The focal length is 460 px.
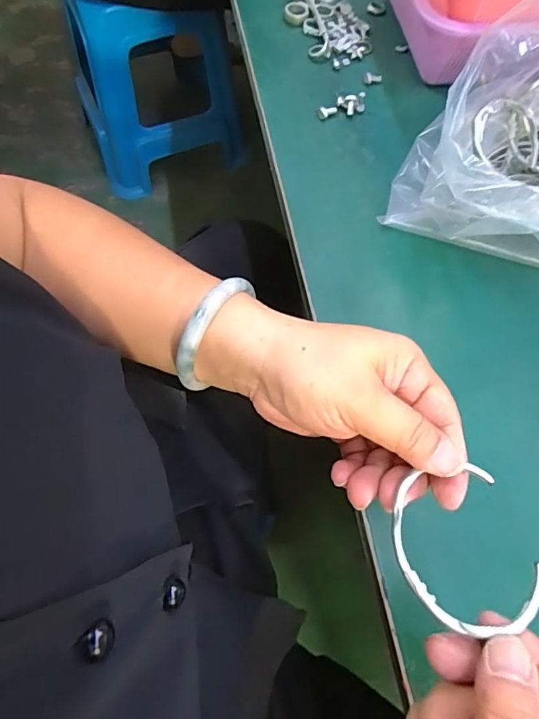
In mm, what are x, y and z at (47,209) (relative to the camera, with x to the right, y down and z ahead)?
(-137, -95, 277)

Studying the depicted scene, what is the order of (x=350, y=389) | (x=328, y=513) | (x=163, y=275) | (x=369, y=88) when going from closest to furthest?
(x=350, y=389)
(x=163, y=275)
(x=369, y=88)
(x=328, y=513)

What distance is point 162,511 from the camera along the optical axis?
216 mm

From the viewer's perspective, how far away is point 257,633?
0.31 meters

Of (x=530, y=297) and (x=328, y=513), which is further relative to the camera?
(x=328, y=513)

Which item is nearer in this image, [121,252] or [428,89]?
[121,252]

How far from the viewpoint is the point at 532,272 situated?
0.36 metres

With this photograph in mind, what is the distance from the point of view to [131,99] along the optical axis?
985 millimetres

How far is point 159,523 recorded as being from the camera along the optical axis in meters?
0.21

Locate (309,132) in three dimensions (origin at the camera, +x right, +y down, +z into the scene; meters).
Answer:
(0.038, -0.216, 0.406)

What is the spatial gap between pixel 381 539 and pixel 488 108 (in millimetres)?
288

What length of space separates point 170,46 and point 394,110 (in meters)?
1.00

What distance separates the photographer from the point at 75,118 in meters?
1.30

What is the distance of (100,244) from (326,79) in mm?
304

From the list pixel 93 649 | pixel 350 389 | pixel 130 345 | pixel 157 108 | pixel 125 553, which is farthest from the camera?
pixel 157 108

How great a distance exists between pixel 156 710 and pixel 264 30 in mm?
540

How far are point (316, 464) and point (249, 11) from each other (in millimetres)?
686

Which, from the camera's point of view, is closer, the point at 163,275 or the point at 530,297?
the point at 163,275

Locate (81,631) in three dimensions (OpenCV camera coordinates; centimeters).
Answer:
(-5.8, 8.1, 15.9)

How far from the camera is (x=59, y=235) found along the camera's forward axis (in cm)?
26.7

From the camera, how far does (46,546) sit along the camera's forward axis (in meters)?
0.16

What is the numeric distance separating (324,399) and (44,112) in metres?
1.50

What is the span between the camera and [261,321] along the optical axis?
0.23 metres
